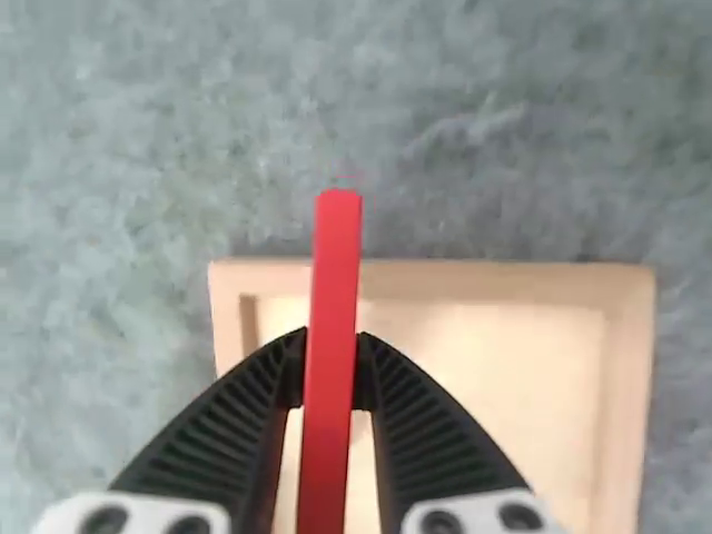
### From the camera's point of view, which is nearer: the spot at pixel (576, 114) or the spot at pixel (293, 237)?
spot at pixel (576, 114)

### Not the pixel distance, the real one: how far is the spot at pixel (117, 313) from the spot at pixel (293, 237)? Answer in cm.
8.5

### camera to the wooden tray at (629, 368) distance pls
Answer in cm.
14.1

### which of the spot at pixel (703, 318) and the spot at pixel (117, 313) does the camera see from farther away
spot at pixel (117, 313)

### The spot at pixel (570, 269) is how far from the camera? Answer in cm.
13.9

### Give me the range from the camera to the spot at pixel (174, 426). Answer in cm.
9.2

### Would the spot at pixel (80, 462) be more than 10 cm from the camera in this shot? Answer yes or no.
Yes

